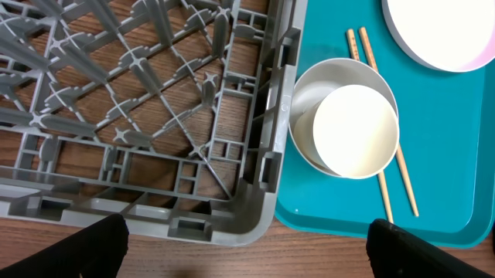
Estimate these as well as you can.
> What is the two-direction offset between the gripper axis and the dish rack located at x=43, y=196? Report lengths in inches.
5.6 inches to the left / 1.5 inches down
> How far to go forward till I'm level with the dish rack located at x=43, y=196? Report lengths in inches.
2.6 inches
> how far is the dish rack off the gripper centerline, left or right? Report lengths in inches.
5.6 inches to the left
